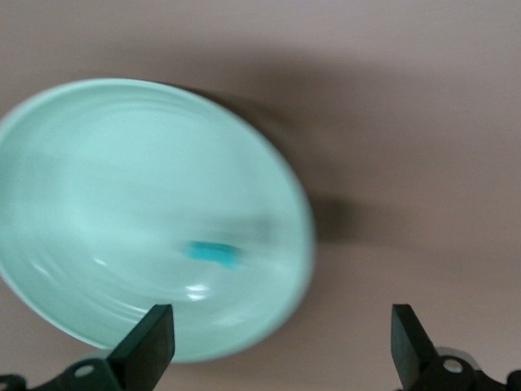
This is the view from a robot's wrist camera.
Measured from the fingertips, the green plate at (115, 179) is 13.9 centimeters away.
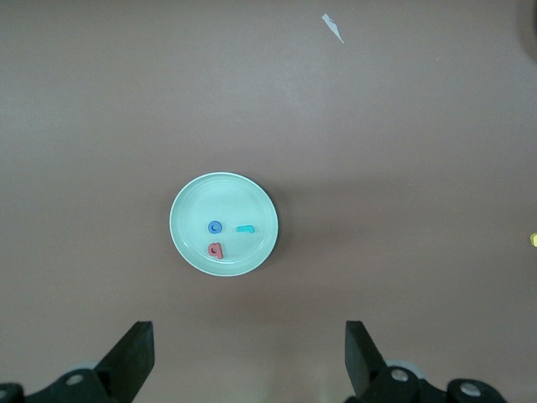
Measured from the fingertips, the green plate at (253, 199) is 44.0 centimeters away.
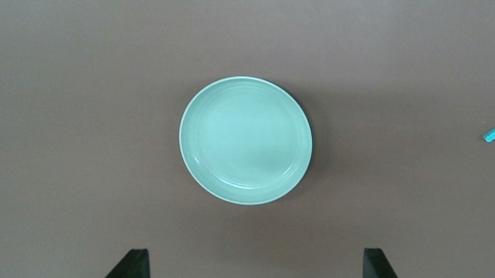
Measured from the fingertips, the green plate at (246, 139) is 39.2 centimeters away.
